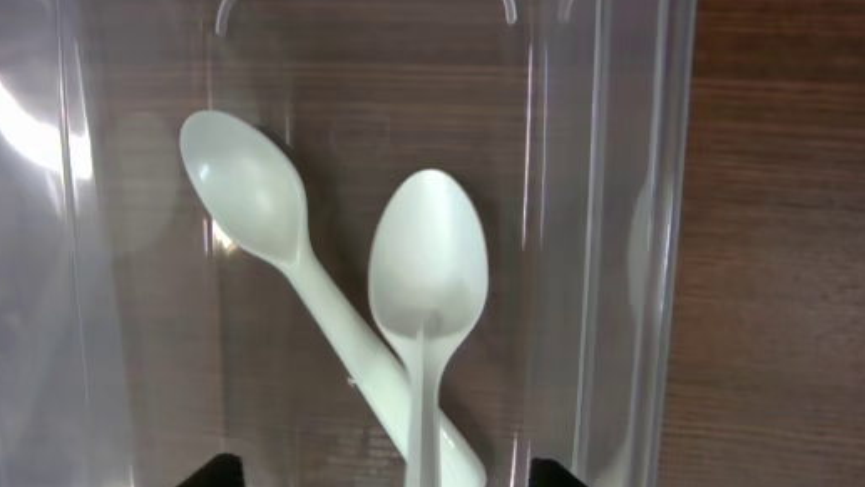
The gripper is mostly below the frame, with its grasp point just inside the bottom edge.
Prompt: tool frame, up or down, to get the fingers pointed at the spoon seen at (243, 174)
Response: Up.

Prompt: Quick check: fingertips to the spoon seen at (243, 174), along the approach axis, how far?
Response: 10.3 centimeters.

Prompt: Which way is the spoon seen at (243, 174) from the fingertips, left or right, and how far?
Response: 4.6 centimeters to the left.

